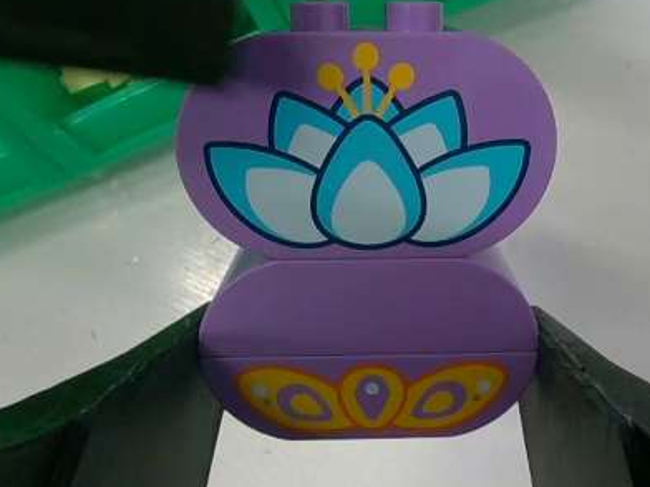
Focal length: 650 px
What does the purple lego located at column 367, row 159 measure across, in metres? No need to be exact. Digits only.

0.06

